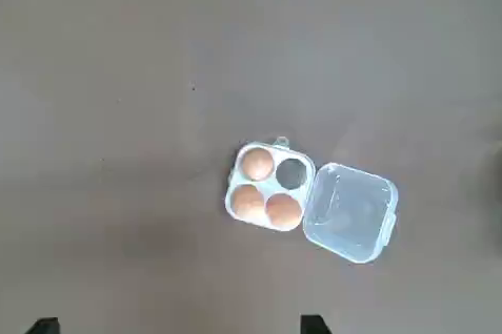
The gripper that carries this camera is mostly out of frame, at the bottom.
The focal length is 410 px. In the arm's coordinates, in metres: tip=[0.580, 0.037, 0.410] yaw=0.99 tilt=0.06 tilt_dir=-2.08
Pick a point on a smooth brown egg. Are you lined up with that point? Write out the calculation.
Smooth brown egg: at (245, 197)
Going straight down, the gripper lands at: (220, 180)
Error right in the picture ≈ 0.032 m
Error up in the picture ≈ -0.018 m
Picture right, in the arm's axes = (cos(yaw), sin(yaw)) = (cos(0.99), sin(0.99)) = (0.549, 0.836)
Picture up, in the arm's axes = (-sin(yaw), cos(yaw)) = (-0.836, 0.549)
Move = error right × picture right + error up × picture up = 0.032 × (0.549, 0.836) + (-0.018) × (-0.836, 0.549) = (0.033, 0.017) m
Target = tip + move = (0.580, 0.037) + (0.033, 0.017) = (0.613, 0.054) m
Length of the move = √(0.033² + 0.017²) = 0.037 m
Lined up (within 0.02 m)? 0.037 ≥ 0.02, so no
